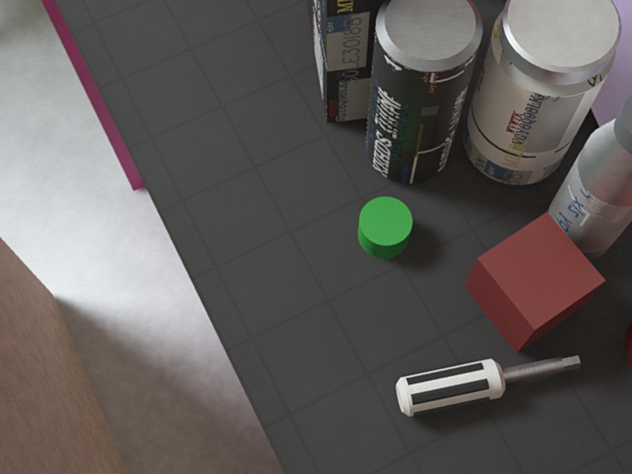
**Question:** What's the camera depth reading for the screwdriver @ x=469, y=383?
Options: 477 mm | 264 mm
**Answer:** 477 mm

**Question:** What's the spatial distance between the can @ x=419, y=84 and the screwdriver @ x=469, y=383?
Options: 440 mm | 163 mm | 268 mm | 721 mm
**Answer:** 163 mm

**Question:** What is the depth value of the can @ x=419, y=84?
Options: 209 mm | 100 mm | 438 mm | 916 mm
**Answer:** 438 mm

**Question:** What depth does the camera see the jar @ x=538, y=84 at?
Options: 443 mm | 659 mm | 1456 mm | 979 mm
**Answer:** 443 mm

